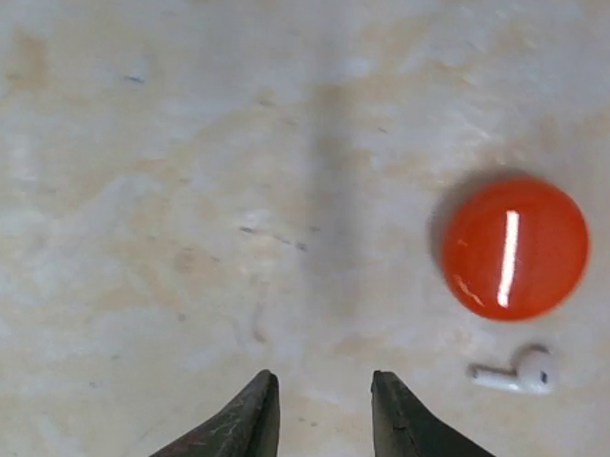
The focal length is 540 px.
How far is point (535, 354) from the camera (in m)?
0.209
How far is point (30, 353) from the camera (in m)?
0.213
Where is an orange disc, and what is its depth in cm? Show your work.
Pixel: (514, 257)
Edges: (462, 302), (568, 196)
Span in pixels = √((568 − 462)² + (302 − 196)²) = 150 px
True span ≈ 4.7 cm
Distance = focal length × true span ÷ span in pixels = 540 × 4.7 ÷ 150 = 16.9 cm
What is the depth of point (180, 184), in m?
0.187
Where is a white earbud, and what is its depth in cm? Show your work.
Pixel: (536, 369)
Edges: (470, 370), (555, 370)
Span in pixels = 555 − 470 = 85 px
True span ≈ 3.3 cm
Distance = focal length × true span ÷ span in pixels = 540 × 3.3 ÷ 85 = 21.0 cm
